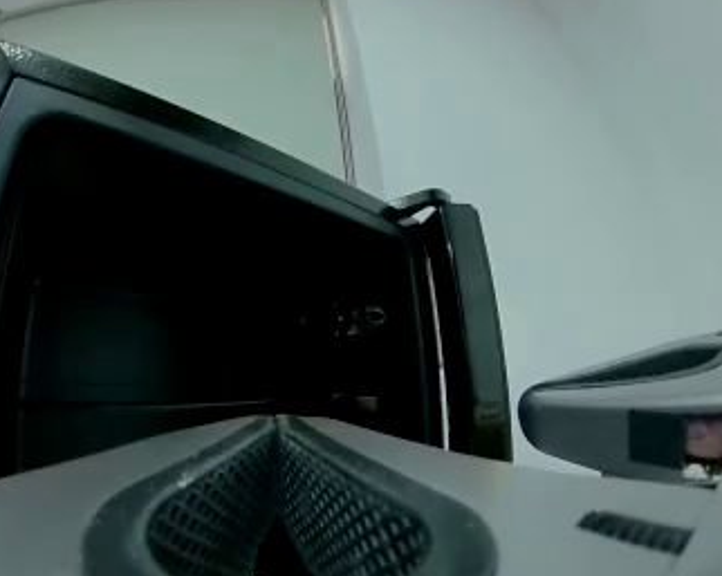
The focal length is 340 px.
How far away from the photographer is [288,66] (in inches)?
51.29

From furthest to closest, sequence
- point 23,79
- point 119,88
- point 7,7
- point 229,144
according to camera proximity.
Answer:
point 7,7
point 229,144
point 119,88
point 23,79

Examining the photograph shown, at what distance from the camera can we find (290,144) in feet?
3.979

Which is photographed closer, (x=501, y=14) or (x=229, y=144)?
(x=229, y=144)

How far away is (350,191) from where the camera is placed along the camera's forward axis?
310 millimetres

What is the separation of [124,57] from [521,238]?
6.075 ft

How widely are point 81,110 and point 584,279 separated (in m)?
1.425

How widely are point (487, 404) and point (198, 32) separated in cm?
184.2

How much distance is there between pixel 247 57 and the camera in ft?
4.144

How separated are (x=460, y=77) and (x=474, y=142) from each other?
1.088 feet

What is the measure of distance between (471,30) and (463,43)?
0.155m

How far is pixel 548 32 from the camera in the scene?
1.550m

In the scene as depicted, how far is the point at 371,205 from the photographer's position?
13.00 inches

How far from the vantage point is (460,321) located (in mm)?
330

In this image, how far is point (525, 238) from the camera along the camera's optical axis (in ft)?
3.740

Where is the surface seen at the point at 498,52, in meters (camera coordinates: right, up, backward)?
(0.692, 1.061, -1.362)

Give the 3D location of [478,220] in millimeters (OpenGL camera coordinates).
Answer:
(133, 73, -375)

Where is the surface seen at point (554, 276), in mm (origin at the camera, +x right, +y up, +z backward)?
(672, 29, -1143)

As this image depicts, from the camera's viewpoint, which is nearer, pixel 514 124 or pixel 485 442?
pixel 485 442

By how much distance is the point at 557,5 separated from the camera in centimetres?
149.6

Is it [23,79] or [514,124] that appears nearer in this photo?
[23,79]

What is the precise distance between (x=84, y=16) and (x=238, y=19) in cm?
91.1

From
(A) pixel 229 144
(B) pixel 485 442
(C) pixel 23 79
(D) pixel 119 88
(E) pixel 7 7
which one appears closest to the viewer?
(C) pixel 23 79
